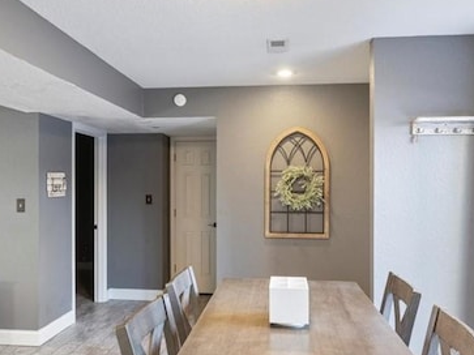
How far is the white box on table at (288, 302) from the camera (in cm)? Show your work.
Edge pixels: (289, 276), (289, 327)
Physical span ≈ 21.3 cm
Span in the image = 327 - 276 = 51 px
Focal length ≈ 420 px
Depth = focal length * physical span / span in the image = 420 * 21.3 / 51 = 175.4 cm
